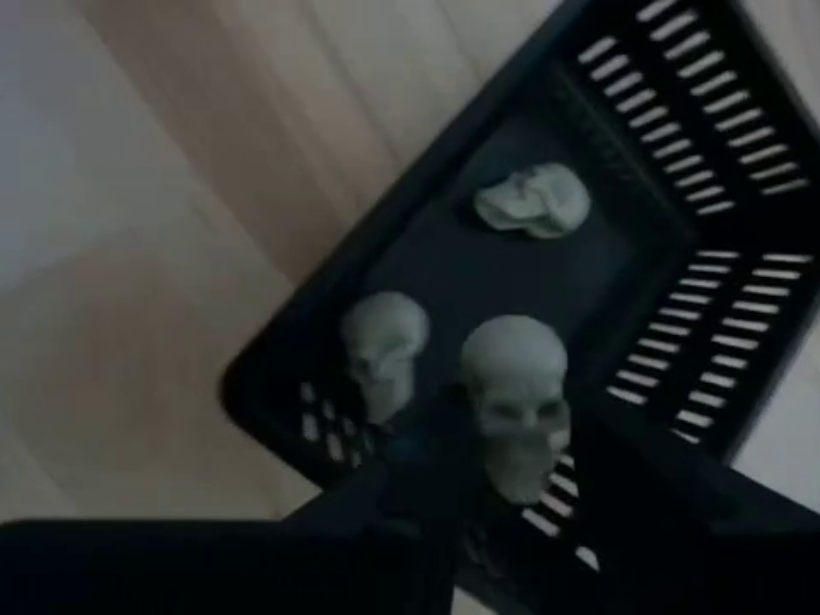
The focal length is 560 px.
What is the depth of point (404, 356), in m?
0.153
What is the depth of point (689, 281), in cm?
19.9
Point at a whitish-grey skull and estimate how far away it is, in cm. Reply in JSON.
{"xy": [383, 327], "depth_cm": 15.1}
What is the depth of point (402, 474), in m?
0.069
